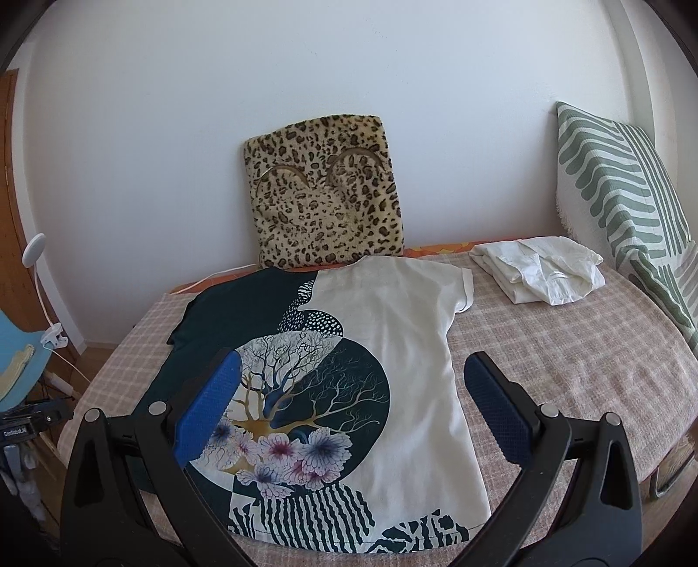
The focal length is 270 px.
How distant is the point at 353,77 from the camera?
1.756ft

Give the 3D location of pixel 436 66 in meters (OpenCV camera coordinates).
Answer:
(0.220, -0.534, 0.511)

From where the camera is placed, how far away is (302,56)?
0.508 metres

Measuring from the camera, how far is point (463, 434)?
0.220 m

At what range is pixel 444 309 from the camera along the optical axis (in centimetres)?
38.9

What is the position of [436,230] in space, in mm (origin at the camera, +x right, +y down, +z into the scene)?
(235, -122, 704)

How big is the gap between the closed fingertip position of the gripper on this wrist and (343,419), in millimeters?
187

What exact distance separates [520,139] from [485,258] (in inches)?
16.66

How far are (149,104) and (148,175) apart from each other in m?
0.245

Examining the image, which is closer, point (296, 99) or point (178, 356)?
point (178, 356)

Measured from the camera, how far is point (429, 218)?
691 millimetres

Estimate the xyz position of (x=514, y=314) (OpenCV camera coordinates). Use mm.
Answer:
(260, 63, 366)

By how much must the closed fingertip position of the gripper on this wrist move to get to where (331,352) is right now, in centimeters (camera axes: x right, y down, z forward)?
(-2.8, 7.4, 24.1)

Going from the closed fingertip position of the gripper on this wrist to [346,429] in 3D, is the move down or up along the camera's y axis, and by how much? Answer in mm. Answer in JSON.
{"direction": "down", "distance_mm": 131}

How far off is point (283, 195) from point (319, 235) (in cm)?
13.5

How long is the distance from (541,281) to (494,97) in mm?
526

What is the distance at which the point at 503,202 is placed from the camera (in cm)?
66.1

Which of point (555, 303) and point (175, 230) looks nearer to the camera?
point (555, 303)

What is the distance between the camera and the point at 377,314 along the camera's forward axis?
42.7 centimetres

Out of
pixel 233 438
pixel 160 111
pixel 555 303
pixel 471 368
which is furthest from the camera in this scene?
pixel 160 111

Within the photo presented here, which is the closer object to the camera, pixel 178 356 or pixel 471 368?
pixel 471 368

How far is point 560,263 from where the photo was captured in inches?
15.43

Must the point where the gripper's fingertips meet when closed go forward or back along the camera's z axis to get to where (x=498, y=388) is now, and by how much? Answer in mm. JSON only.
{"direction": "back", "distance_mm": 52}

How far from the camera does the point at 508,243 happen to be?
494mm

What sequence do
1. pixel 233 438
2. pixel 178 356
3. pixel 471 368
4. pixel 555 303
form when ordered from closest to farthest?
1. pixel 471 368
2. pixel 233 438
3. pixel 555 303
4. pixel 178 356

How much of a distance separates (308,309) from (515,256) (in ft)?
1.305

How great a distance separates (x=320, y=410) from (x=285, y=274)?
384 millimetres
